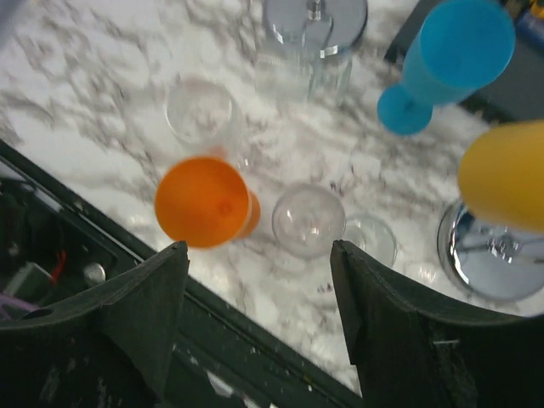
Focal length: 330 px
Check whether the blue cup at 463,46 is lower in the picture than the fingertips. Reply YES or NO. NO
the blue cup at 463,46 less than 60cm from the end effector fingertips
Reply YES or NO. YES
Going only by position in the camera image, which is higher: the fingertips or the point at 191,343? the fingertips
